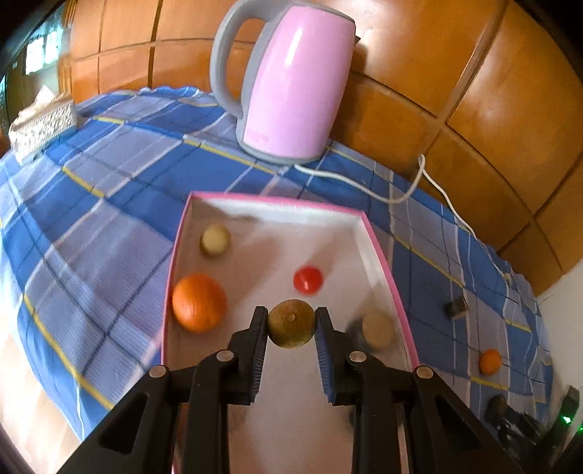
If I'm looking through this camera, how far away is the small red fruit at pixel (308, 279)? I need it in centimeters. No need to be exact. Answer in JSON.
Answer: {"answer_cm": 18}
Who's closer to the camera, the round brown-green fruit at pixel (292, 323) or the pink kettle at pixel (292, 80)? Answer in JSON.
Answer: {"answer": "round brown-green fruit"}
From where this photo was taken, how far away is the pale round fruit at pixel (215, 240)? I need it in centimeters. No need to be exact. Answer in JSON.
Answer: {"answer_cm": 18}
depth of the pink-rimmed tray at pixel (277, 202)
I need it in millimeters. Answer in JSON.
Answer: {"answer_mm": 217}
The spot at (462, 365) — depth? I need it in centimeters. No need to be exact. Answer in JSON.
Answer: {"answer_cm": 20}
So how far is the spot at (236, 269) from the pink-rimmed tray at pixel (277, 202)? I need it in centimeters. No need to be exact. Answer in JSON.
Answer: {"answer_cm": 8}
